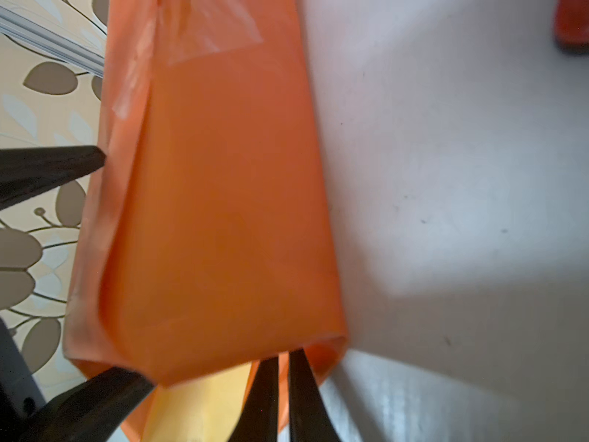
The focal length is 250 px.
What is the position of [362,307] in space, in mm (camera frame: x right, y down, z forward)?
(24, 29, 92)

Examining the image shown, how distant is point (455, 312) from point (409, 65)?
0.077 meters

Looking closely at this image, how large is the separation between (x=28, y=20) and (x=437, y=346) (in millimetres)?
857

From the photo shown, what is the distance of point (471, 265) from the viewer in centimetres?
7.0

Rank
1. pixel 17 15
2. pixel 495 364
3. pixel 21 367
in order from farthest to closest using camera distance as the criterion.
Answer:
pixel 17 15 > pixel 21 367 > pixel 495 364

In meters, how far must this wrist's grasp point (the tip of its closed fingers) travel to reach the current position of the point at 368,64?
0.113

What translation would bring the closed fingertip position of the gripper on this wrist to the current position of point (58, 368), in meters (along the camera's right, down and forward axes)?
(-0.517, 0.257, 0.431)

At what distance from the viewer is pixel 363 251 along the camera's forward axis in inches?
3.68

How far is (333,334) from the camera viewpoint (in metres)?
0.088

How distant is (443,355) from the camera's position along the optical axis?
0.072 meters

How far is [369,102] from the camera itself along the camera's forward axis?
0.319ft

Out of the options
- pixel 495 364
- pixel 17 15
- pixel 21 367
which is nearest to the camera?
pixel 495 364

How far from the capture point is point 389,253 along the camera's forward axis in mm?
86

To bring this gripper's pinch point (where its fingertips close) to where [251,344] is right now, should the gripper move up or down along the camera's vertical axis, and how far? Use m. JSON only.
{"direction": "up", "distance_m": 0.019}

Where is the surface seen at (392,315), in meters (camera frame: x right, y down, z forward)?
(0.032, 0.029, 0.084)

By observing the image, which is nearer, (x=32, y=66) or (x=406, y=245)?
(x=406, y=245)

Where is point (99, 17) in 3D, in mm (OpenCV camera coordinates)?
(-401, -391, 478)

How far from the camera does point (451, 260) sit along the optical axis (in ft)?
0.240

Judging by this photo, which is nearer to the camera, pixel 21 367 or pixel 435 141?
pixel 435 141

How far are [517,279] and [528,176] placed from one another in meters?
0.024

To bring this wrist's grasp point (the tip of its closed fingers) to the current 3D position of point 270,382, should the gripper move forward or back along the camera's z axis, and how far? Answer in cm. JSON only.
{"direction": "back", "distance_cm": 1.9}

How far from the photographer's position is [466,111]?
74mm

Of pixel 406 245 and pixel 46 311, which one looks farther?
pixel 46 311

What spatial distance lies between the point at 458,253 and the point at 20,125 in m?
0.793

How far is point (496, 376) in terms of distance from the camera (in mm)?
64

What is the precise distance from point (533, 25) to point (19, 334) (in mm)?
804

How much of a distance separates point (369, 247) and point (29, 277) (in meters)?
0.726
